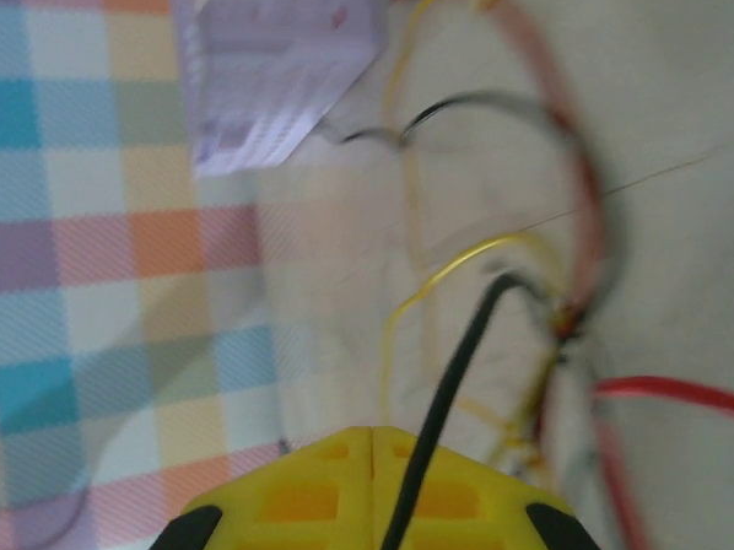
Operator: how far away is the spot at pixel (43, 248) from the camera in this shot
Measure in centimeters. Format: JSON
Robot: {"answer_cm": 59.6}
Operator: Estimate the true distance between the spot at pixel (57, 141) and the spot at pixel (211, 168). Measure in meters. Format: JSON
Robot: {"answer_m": 0.365}
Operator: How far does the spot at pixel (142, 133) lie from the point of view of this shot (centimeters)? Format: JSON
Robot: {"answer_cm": 63.6}
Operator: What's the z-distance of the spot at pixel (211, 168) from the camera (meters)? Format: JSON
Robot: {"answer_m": 0.371}
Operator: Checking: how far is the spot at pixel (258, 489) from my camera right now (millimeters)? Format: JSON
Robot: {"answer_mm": 69}
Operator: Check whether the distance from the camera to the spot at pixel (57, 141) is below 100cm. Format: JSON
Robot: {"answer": true}
